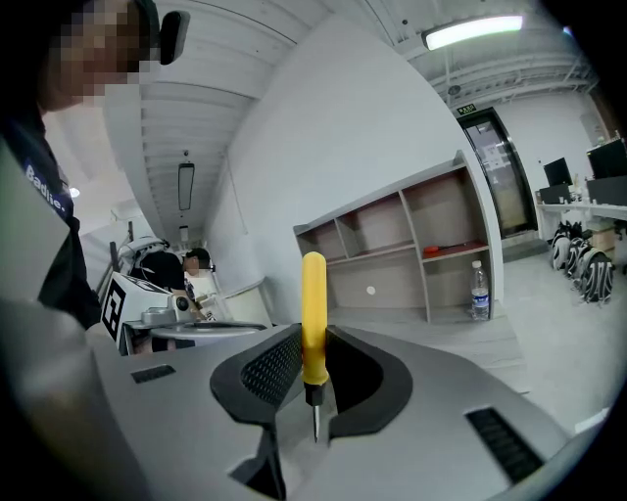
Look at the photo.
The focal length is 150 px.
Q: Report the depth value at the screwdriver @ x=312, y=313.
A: 102 mm
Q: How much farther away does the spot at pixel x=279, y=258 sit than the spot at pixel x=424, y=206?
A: 777 mm
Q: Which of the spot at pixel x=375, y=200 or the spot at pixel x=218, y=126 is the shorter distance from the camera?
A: the spot at pixel x=375, y=200
